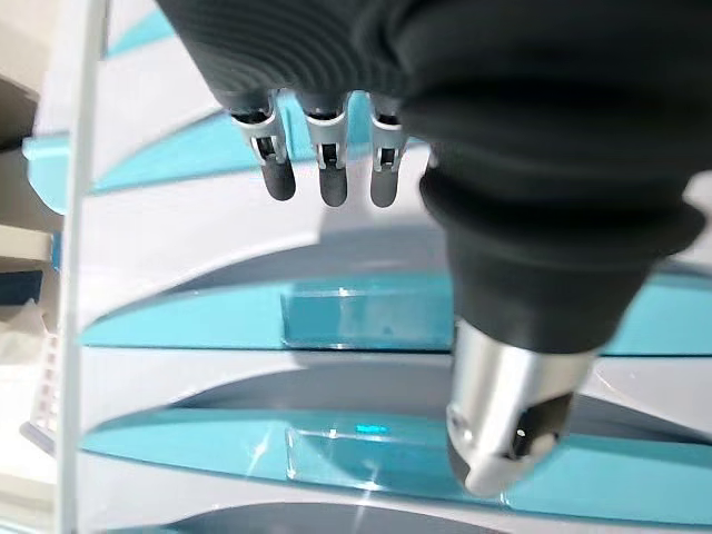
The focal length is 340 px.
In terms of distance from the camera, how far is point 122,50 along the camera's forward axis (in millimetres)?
238

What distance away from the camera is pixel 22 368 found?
92.5cm

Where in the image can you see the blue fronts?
(366, 316)

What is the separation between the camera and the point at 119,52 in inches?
9.43

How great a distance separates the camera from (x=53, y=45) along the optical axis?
0.35m

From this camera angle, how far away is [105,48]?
24.5 centimetres
